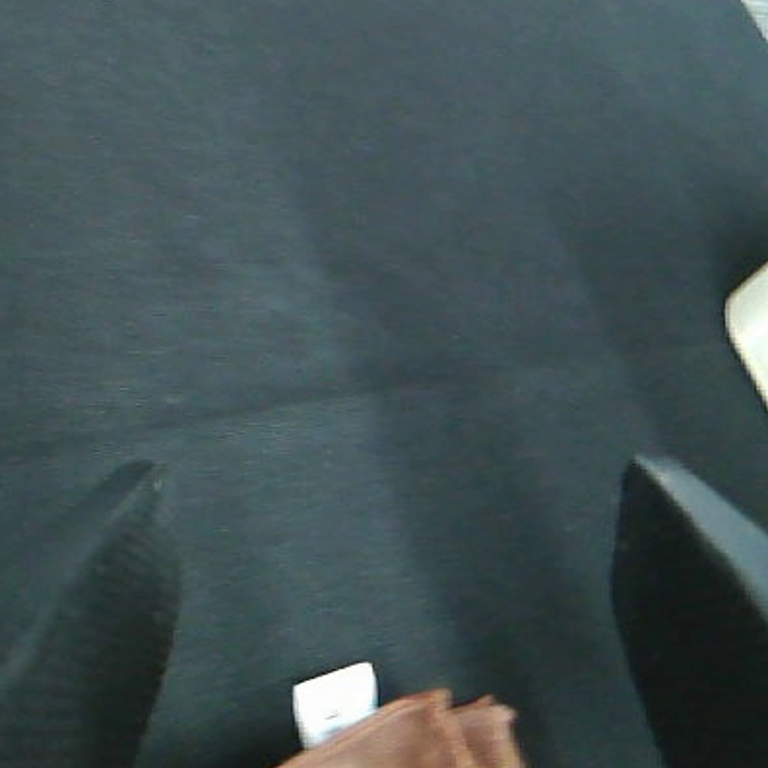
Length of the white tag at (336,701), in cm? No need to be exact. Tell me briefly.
The estimate for the length of the white tag at (336,701) is 3 centimeters.
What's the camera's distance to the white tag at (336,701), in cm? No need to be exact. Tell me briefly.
The distance from the camera to the white tag at (336,701) is 33 centimeters.
